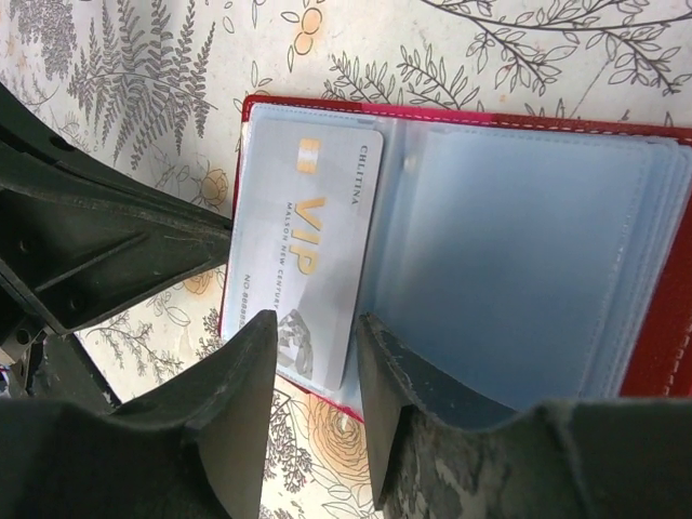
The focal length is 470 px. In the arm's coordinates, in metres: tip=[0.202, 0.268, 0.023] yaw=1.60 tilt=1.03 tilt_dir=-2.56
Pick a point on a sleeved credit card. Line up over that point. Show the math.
Sleeved credit card: at (305, 248)
Going straight down, the gripper lands at: (331, 319)
Offset right in the picture ≈ -0.010 m
Offset up in the picture ≈ 0.023 m
Picture right, in the arm's axes = (cos(yaw), sin(yaw)) = (cos(1.60), sin(1.60)) = (-0.029, 1.000)
Picture up, in the arm's axes = (-sin(yaw), cos(yaw)) = (-1.000, -0.029)
Move = offset right × picture right + offset up × picture up = -0.010 × (-0.029, 1.000) + 0.023 × (-1.000, -0.029) = (-0.023, -0.011) m
Goal = tip + move = (0.202, 0.268) + (-0.023, -0.011) = (0.179, 0.257) m
Length of the move = √((-0.023)² + (-0.011)²) = 0.025 m
Lined up before the move (within 0.02 m)? 0.025 ≥ 0.02, so no
